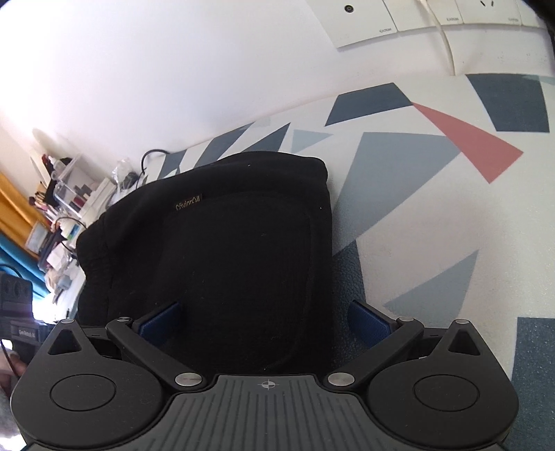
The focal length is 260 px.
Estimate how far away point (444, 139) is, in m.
0.182
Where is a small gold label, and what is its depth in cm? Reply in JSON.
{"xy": [195, 199], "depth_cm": 18.9}
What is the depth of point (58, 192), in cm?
69.9
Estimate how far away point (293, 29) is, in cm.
24.2
